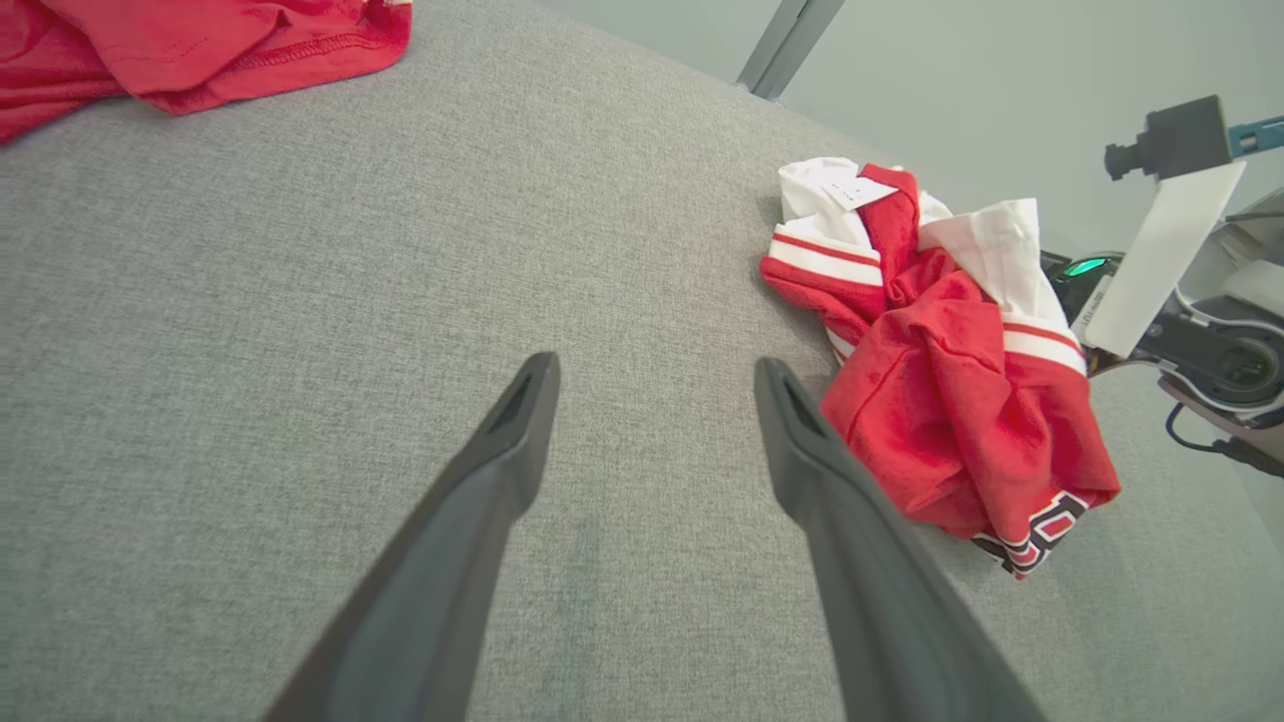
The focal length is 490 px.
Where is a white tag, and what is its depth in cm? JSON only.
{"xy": [854, 192], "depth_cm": 25.1}
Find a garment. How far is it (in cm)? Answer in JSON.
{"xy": [956, 407], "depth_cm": 18.0}
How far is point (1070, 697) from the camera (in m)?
0.22
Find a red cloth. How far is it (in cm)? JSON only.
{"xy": [198, 53], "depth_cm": 18.1}
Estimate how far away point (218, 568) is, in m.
0.13
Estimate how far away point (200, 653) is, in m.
0.12
